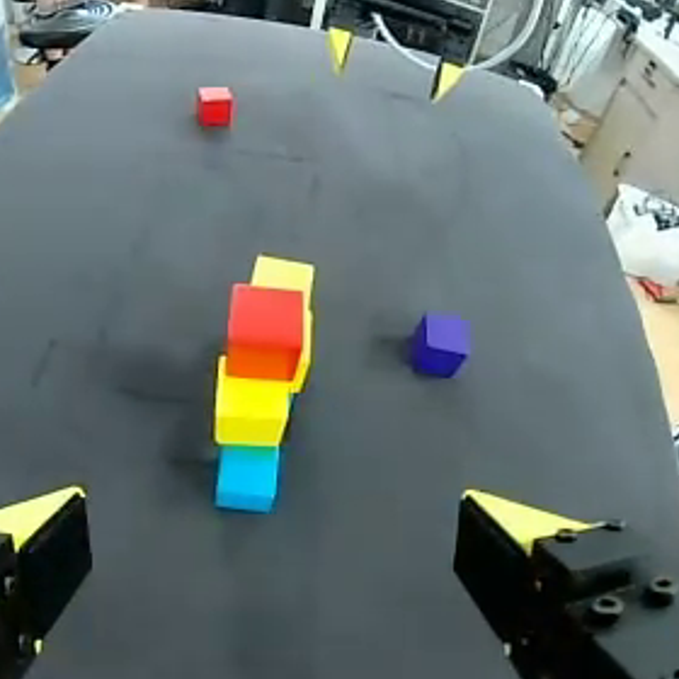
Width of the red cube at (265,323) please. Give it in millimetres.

The red cube at (265,323) is approximately 29 millimetres in width.

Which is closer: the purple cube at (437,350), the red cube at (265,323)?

In the comparison between the purple cube at (437,350) and the red cube at (265,323), the closer to the camera is the red cube.

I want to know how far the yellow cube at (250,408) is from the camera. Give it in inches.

In camera coordinates, the yellow cube at (250,408) has a depth of 8.5 inches.

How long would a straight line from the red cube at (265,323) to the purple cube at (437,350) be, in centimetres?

The distance of the red cube at (265,323) from the purple cube at (437,350) is about 16.2 centimetres.

